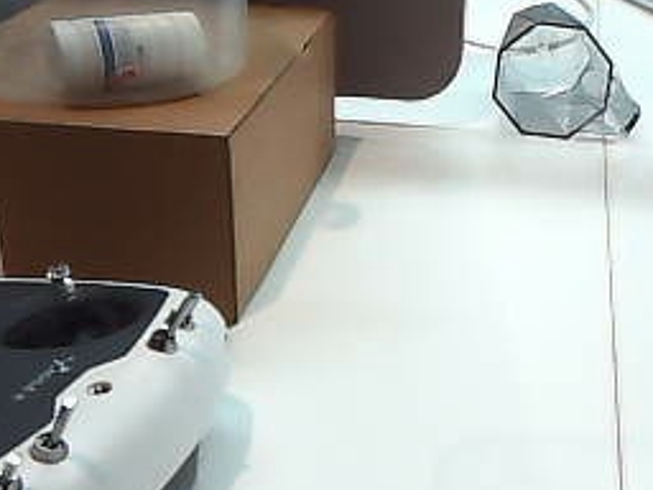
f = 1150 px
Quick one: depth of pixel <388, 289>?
55.9 centimeters

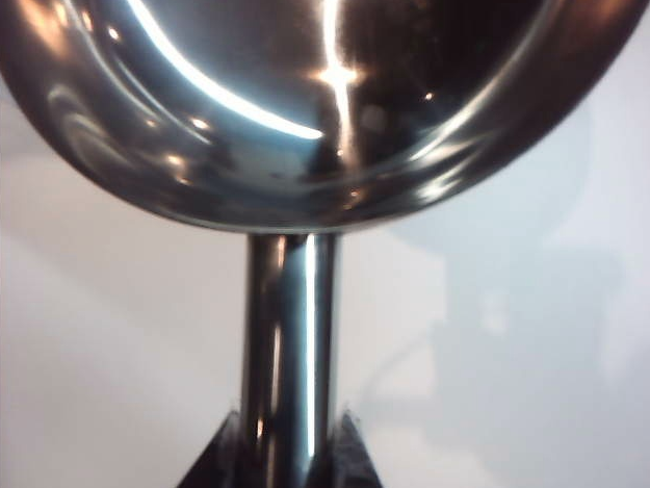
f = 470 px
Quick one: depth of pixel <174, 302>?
29.2 centimeters

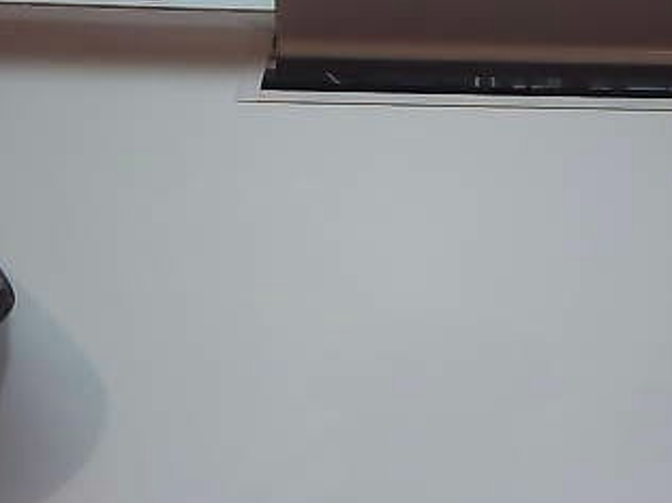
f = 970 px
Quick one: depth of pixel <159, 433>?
34.3 centimeters

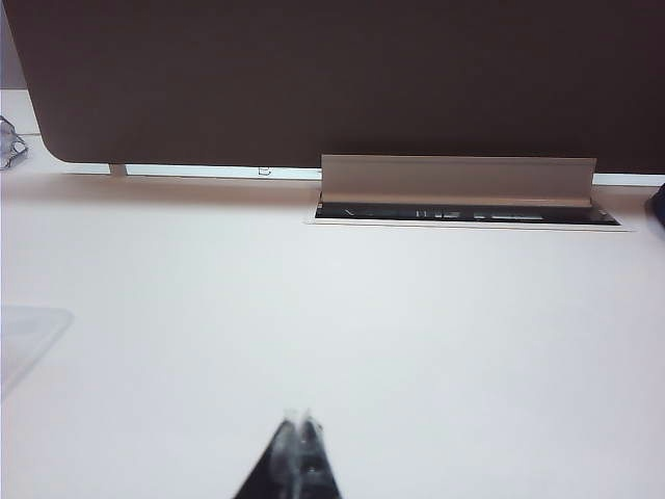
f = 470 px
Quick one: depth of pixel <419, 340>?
39.0 centimeters

